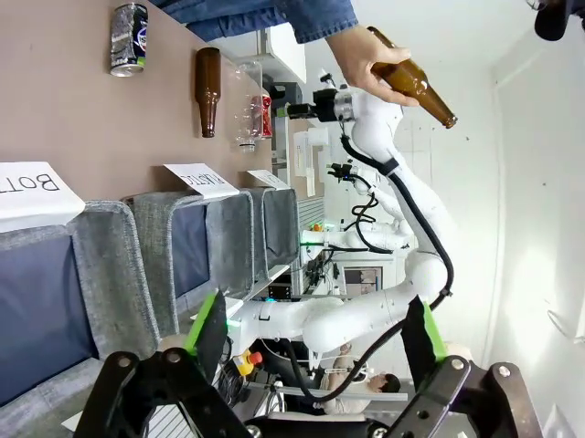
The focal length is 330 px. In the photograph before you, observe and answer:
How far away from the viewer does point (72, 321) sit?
346mm

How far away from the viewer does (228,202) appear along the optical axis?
2.257 ft

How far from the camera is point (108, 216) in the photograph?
35.9 centimetres

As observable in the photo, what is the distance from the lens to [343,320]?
854mm

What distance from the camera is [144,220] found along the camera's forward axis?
43.7 cm

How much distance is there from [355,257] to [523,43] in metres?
2.774

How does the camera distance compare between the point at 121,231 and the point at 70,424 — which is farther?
the point at 121,231

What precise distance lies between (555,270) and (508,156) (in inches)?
57.56

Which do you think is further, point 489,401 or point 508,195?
point 508,195

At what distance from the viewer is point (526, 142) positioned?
2641 mm

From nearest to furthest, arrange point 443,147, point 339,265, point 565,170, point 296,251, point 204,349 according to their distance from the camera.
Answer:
point 204,349, point 296,251, point 565,170, point 339,265, point 443,147

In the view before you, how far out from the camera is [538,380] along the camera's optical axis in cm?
219.1

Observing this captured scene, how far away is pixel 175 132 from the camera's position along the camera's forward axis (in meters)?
0.585

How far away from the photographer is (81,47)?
1.123ft

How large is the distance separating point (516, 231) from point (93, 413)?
381.7 centimetres

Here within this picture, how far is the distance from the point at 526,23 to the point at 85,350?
11.401ft

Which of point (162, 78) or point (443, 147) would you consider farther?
point (443, 147)

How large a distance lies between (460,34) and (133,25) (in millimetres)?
3290

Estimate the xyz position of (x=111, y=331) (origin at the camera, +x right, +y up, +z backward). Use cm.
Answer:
(-24.2, -14.4, -38.2)

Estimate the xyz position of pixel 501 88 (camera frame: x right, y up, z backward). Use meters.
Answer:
(2.369, 1.534, -3.018)

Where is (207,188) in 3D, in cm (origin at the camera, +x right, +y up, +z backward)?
(-14.2, 5.9, -53.5)

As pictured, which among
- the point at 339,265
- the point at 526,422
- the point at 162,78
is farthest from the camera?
the point at 339,265

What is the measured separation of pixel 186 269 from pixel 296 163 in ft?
4.979
